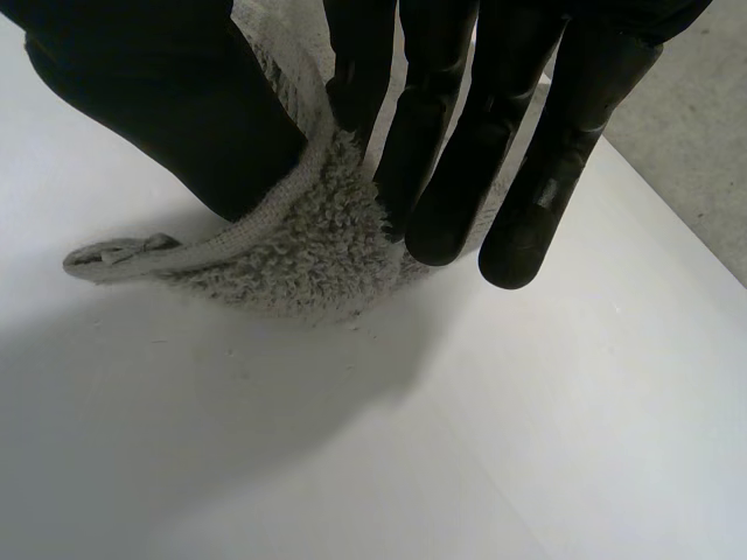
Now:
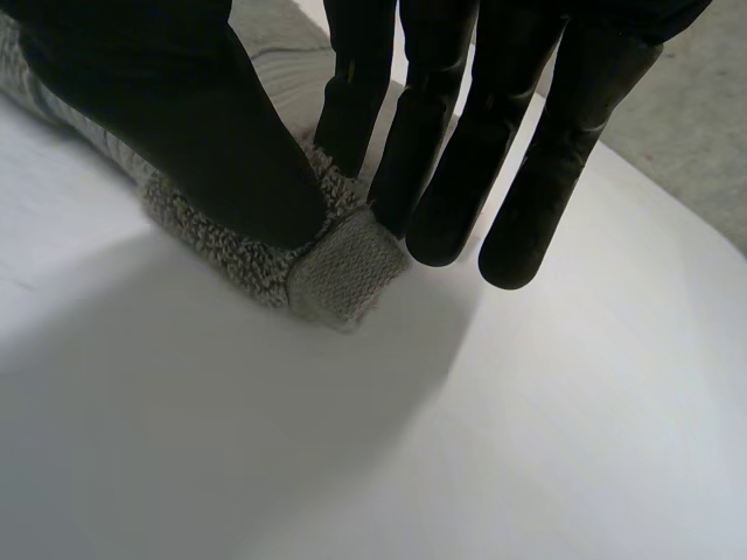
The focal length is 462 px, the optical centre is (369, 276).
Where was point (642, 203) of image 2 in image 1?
[743, 328]
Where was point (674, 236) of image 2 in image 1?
out of view
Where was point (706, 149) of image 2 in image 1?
out of view
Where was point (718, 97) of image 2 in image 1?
out of view
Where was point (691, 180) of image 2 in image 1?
out of view
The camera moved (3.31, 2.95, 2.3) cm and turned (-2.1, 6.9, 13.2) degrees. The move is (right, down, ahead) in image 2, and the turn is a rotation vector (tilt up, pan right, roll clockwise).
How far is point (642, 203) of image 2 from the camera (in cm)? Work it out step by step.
Same point in image 1: (743, 328)
Lens distortion: small
With the camera's turn undone = (743, 328) rotated by (2.1, -6.9, -13.2) degrees = (659, 234)
Shift in y = 234 - 203 = 31 px
Pixels from centre = 234 - 276 = -42 px
Depth = (focal length * move down - pixels from centre * move ahead) / shift = (462 * 2.95 - (-42) * 2.3) / 31 = (1362.9 - (-96.6)) / 31 = 1459.5 / 31 = 47.1 cm
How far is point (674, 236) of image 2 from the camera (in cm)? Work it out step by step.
Same point in image 1: out of view, so can't triangulate
Depth by eye ~ 45.1 cm
